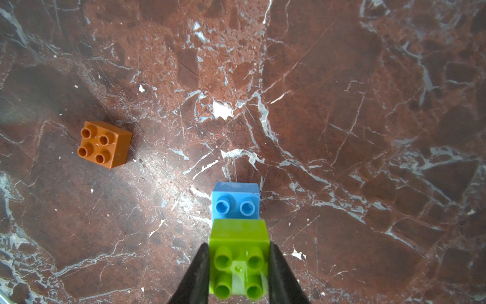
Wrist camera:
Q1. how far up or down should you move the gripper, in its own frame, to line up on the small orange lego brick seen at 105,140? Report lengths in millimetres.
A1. In the gripper's own frame, the vertical correction needed to align with the small orange lego brick seen at 105,140 is 29 millimetres up.

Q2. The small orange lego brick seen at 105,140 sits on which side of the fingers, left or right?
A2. For the small orange lego brick seen at 105,140, it's left.

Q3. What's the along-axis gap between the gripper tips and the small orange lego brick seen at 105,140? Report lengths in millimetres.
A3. Around 76 millimetres to go.

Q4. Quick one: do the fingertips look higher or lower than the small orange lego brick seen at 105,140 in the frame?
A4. In the frame, the fingertips appear lower than the small orange lego brick seen at 105,140.

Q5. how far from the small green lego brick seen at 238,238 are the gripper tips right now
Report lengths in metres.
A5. Distance is 0.012 metres.

